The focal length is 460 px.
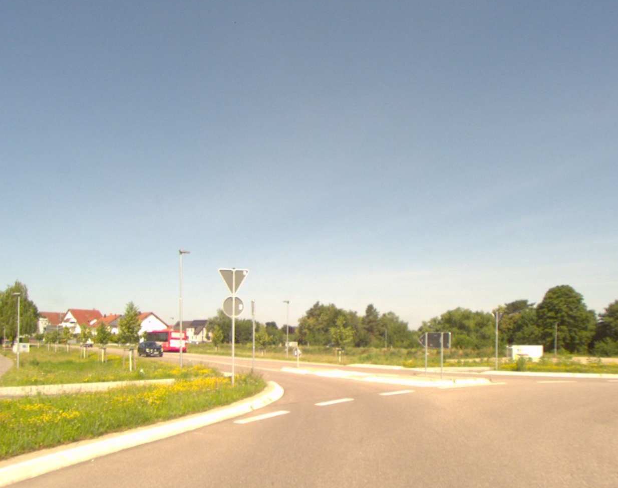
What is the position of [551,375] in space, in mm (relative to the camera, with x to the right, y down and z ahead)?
(10921, 5961, 20584)

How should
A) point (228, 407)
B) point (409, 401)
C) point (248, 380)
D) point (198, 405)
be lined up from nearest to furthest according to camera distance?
point (198, 405)
point (228, 407)
point (409, 401)
point (248, 380)

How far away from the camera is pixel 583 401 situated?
1153 cm

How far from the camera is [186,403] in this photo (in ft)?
30.2

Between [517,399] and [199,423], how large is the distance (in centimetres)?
853

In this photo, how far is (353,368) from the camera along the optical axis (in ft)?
88.5

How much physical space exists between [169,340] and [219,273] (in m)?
50.7

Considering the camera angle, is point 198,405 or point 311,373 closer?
point 198,405

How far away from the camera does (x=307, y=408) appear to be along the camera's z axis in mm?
10638

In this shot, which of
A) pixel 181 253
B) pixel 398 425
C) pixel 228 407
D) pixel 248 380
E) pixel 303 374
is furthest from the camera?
pixel 181 253

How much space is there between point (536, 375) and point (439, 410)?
43.4 feet

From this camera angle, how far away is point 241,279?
13.0 meters

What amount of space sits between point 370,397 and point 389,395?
2.28 feet

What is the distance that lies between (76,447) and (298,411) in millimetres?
5462

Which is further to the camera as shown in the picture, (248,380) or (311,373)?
(311,373)

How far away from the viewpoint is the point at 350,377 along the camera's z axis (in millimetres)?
20128

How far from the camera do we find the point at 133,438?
22.4ft

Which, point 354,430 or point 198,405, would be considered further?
point 198,405

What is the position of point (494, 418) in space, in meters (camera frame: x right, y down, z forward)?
(3.79, 3.53, 9.06)

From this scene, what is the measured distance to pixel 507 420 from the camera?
886 cm

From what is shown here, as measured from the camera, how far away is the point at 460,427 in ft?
26.4

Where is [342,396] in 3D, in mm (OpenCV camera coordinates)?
(991, 4522, 13179)

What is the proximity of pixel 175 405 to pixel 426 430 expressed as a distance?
4.82 meters
